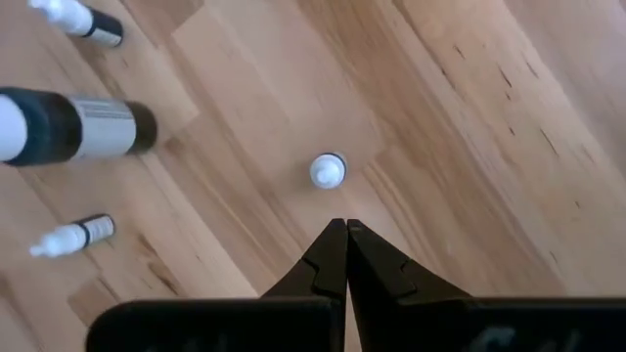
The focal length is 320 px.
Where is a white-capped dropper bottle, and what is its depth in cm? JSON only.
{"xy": [72, 236], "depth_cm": 19.2}
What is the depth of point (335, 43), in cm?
18.6
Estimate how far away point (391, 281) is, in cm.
6.4
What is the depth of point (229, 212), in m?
0.210
